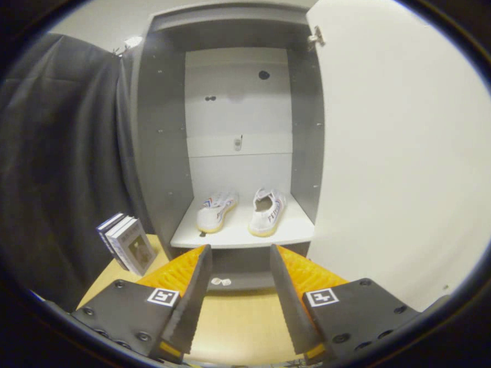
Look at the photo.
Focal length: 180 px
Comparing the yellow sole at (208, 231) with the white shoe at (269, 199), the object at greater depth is the white shoe.
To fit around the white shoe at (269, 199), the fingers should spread 6.4 centimeters.
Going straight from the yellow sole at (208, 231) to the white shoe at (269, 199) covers 18.6 centimeters.
